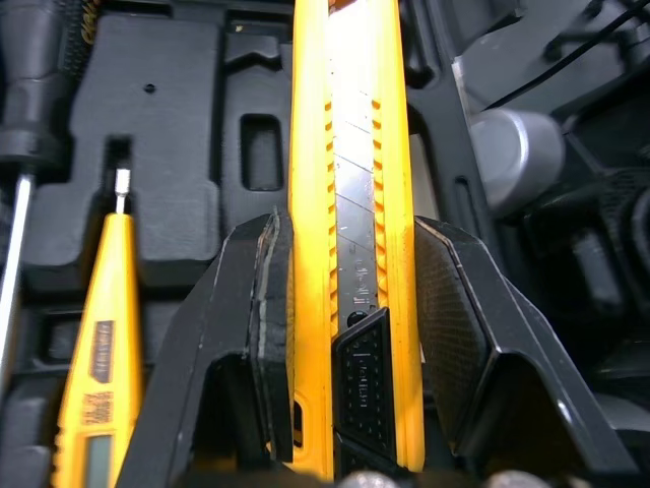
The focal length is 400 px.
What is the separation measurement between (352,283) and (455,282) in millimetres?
30

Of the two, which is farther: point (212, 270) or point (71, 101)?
point (71, 101)

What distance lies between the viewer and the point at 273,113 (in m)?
0.143

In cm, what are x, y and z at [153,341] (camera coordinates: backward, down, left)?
(-11.2, 2.7, 4.8)

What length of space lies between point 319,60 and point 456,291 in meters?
0.071

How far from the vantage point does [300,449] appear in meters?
0.083

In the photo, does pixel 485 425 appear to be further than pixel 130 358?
No

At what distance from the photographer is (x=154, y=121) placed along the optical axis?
125mm

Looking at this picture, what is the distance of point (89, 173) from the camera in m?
0.116

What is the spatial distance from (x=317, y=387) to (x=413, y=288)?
0.101ft

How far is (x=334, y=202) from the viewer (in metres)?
0.096

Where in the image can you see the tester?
(96, 346)

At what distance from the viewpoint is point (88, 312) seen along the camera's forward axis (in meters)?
0.104

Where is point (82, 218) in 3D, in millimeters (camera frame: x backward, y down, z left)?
(-111, -7, 68)

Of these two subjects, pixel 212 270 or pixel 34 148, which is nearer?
pixel 212 270

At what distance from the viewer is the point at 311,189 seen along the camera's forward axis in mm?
94

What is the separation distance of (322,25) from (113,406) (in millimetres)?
111

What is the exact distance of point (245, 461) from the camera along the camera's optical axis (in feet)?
0.208
